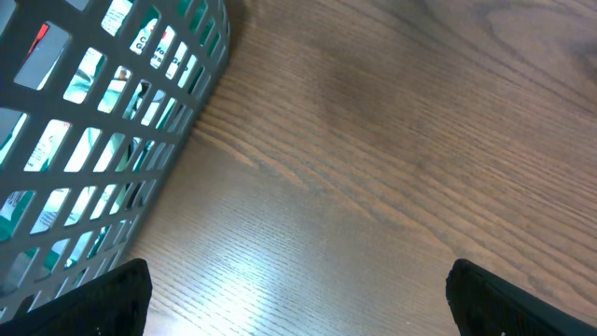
[request] Looking at this frame, how far are the fingertips from the grey basket at [118, 110]? Answer in centimeters.
[reply] 15.6
